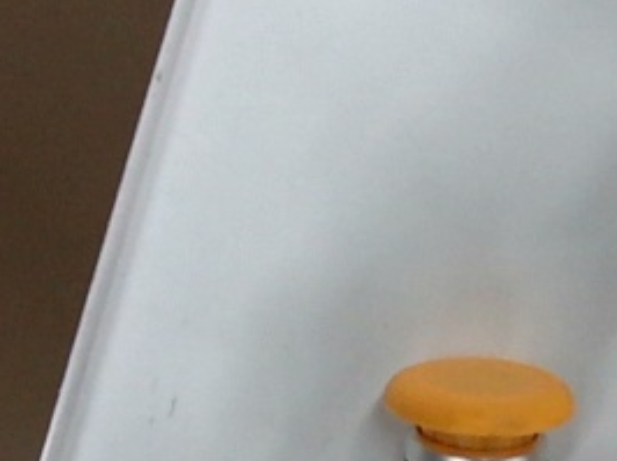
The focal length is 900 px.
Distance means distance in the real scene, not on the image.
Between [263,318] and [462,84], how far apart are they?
0.066 m

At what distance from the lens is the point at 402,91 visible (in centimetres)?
19.2

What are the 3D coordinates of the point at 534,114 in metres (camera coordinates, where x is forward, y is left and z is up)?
(0.191, -0.049, 0.025)

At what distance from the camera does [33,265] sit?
422 mm

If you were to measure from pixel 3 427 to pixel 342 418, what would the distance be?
0.911 feet

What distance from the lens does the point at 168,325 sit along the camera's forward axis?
0.652 feet

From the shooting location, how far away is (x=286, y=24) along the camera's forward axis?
7.55 inches

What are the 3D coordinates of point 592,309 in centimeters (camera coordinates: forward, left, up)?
(19.4, -6.3, -1.8)

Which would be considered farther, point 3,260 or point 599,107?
point 3,260

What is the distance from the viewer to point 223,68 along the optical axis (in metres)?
0.193

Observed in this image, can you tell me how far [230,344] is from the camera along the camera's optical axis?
0.199 metres

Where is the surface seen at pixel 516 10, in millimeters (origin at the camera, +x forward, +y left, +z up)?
(189, -44, 47)

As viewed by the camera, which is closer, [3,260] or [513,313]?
[513,313]

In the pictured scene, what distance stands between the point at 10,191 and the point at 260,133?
0.837 feet

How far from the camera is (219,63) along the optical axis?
19.3 cm

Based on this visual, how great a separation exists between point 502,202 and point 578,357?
0.039m

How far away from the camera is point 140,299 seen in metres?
0.199

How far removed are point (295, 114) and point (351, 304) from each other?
0.140 ft

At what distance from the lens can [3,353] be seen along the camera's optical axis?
42.7 centimetres

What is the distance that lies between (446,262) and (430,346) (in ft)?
0.062
